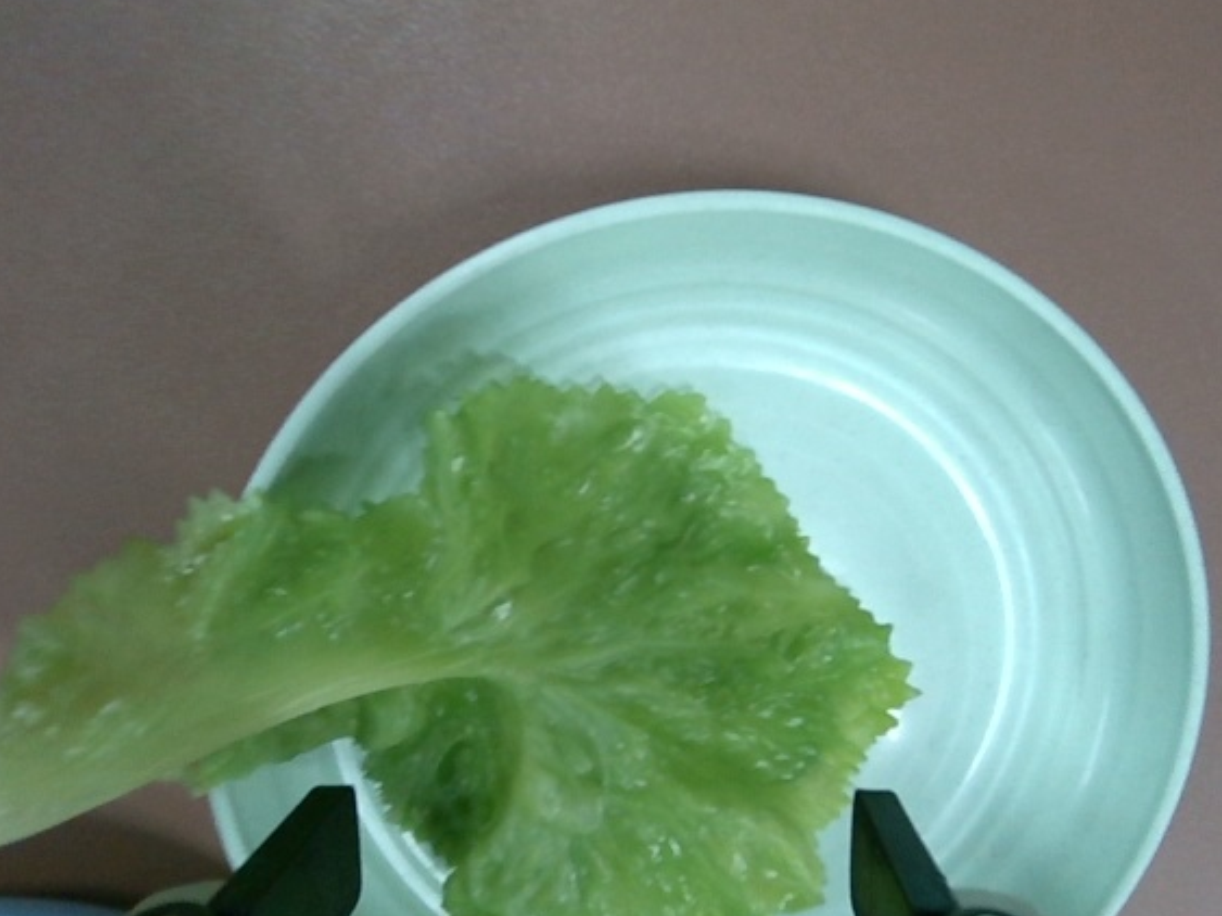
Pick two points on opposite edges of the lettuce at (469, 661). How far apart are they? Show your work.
Real size ~ 13.1 cm
Endpoints: (103, 566), (859, 764)
Apparent size = sqrt((859 - 103)**2 + (764 - 566)**2) = 781 px
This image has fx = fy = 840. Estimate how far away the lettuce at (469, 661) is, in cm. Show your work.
Depth = focal length * real size / apparent size = 840 * 13.1 / 781 = 14.1 cm
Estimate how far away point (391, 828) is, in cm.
18.1
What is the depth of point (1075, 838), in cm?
18.8
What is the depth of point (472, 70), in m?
0.161
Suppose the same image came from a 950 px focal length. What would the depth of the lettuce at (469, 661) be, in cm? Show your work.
Depth = focal length * real size / apparent size = 950 * 13.1 / 781 = 15.9 cm
